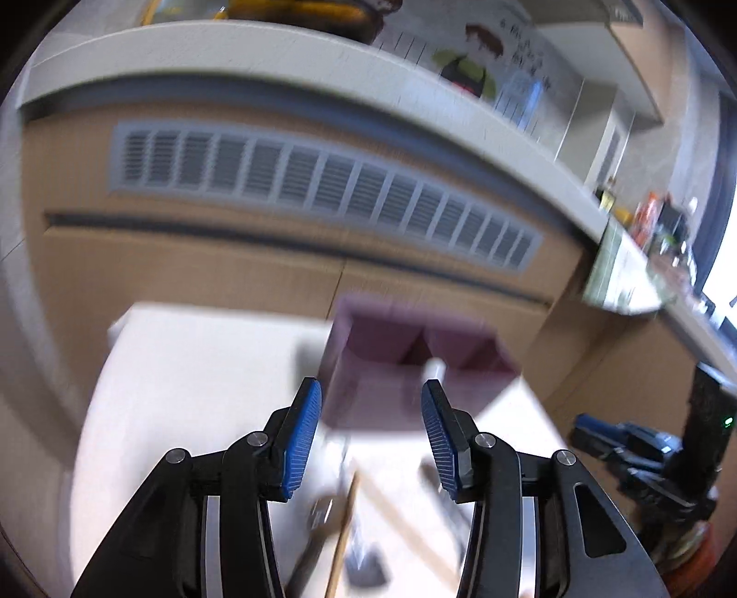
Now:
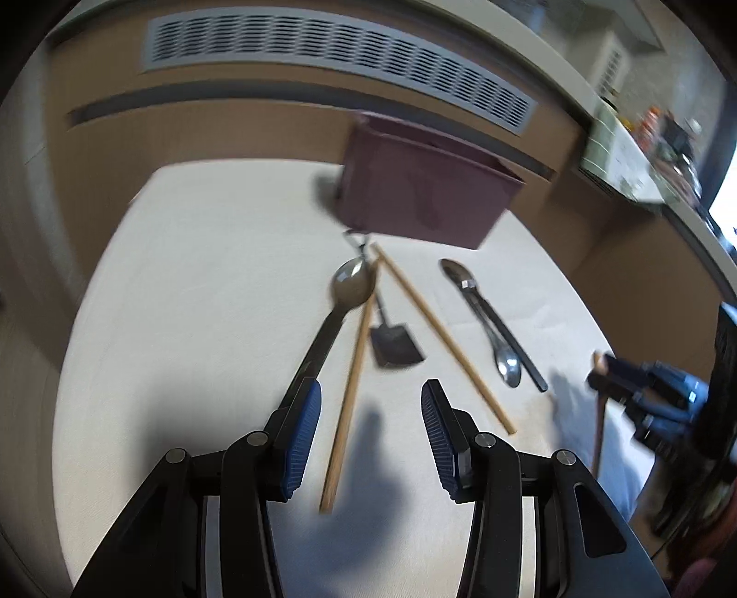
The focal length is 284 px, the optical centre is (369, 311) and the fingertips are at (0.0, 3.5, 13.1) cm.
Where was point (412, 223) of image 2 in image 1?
[395, 417]
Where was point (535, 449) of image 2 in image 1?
out of view
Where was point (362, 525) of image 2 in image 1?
out of view
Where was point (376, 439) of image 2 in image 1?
out of view
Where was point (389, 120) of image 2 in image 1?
[378, 317]
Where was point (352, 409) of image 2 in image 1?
out of view
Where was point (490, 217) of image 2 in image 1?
[484, 402]
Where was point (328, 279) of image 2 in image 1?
[306, 506]
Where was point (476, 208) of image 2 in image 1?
[466, 395]
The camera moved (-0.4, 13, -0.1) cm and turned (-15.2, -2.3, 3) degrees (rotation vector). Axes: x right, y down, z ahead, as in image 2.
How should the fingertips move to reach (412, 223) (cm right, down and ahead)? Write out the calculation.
Match in image 1: (395, 417)
Lens distortion: too large to triangulate
Estimated depth ≈ 28.0 cm
Right of the camera ≈ 4.4 cm
Down from the camera ≈ -9.0 cm
From the fingertips = (right, down, depth) - fingertips = (4.4, -9.0, 28.0) - (0.0, 3.5, 13.1) = (4.4, -12.5, 14.9) cm
Between the fingers? no
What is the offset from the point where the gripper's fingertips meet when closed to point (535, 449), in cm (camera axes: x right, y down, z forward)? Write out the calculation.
Match in image 1: out of view, so can't triangulate
Estimated depth ≈ 17.3 cm
Right of the camera ≈ 12.8 cm
Down from the camera ≈ 10.7 cm
From the fingertips = (right, down, depth) - fingertips = (12.8, 10.7, 17.3) - (0.0, 3.5, 13.1) = (12.8, 7.2, 4.2) cm
Between the fingers? no
